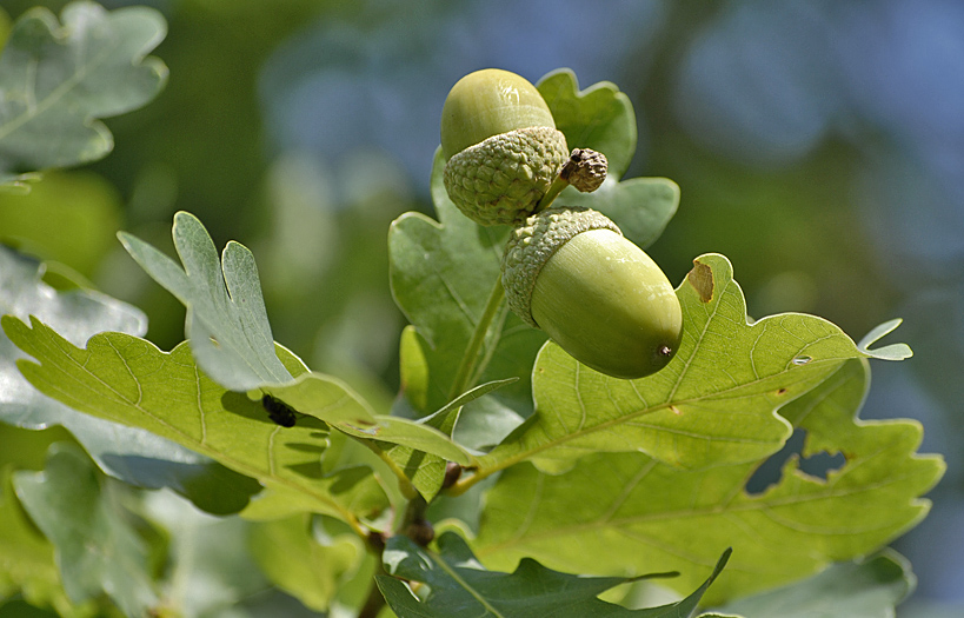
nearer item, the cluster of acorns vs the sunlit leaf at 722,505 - The cluster of acorns.
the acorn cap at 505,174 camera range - 6 inches.
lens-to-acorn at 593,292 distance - 6 inches.
